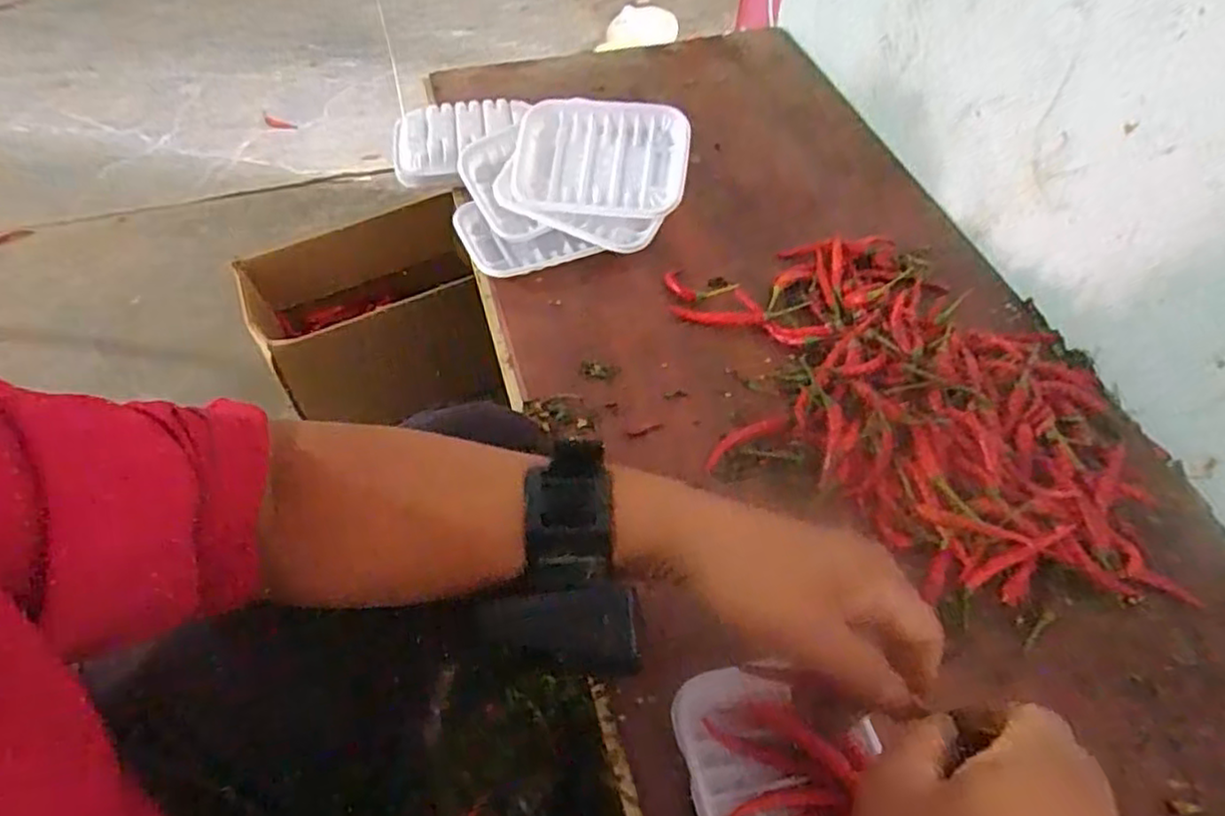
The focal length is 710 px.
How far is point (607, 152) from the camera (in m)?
0.57
